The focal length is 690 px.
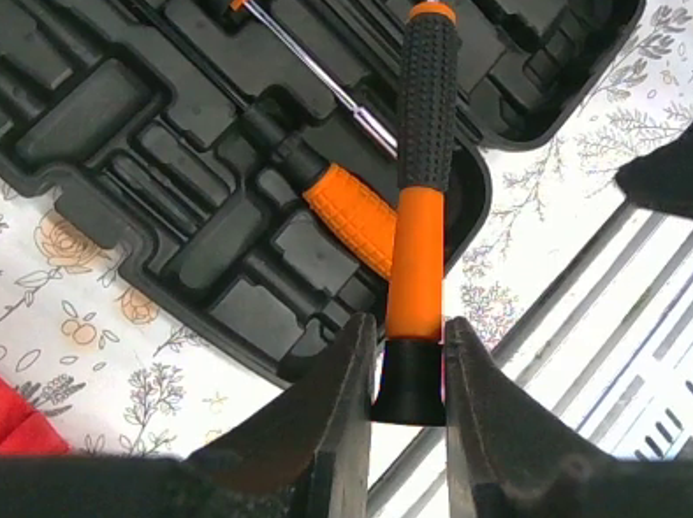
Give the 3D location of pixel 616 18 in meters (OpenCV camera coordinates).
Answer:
(0.149, -0.133, 0.359)

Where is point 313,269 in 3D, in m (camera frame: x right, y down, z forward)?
(-0.014, 0.004, 0.304)

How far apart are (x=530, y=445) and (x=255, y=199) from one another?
24.0 cm

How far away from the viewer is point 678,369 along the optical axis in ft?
1.303

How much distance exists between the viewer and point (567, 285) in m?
0.374

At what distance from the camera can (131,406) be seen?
0.305 meters

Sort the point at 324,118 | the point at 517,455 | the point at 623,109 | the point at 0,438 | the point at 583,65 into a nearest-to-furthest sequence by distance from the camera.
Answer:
the point at 517,455
the point at 0,438
the point at 324,118
the point at 583,65
the point at 623,109

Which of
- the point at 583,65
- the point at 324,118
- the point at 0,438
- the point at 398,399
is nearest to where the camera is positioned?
the point at 398,399

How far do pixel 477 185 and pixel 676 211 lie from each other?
156 mm

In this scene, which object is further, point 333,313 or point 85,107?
point 333,313

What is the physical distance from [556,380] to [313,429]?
0.314 metres

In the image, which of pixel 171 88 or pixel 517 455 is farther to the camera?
pixel 171 88

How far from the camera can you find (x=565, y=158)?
1.223ft

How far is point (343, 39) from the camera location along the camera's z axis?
30.8 cm

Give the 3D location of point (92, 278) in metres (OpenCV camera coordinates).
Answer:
(-0.106, 0.008, 0.300)

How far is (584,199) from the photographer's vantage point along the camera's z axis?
1.236 feet

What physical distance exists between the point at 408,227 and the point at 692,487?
110 millimetres

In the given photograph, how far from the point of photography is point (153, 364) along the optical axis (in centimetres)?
30.7

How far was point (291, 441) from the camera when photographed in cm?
8.1

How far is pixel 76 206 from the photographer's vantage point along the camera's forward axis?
266 millimetres

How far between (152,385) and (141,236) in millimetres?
71

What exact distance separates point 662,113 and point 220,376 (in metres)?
0.296

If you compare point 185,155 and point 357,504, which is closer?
point 357,504
